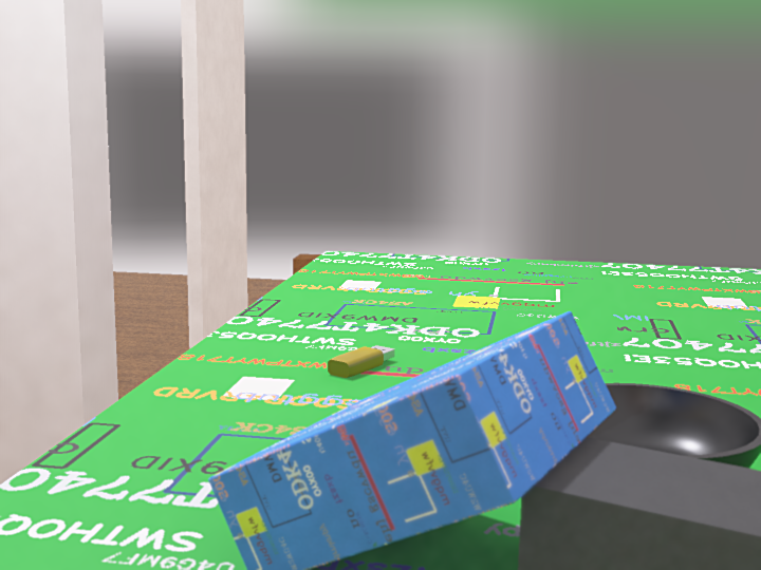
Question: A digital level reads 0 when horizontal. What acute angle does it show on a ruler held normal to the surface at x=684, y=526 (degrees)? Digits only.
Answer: 1

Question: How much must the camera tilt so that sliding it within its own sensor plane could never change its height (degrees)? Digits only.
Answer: 79

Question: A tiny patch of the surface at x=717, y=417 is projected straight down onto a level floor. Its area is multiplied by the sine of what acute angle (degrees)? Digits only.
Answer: 23

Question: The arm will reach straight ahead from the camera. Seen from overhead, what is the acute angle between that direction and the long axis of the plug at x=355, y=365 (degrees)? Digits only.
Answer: 34

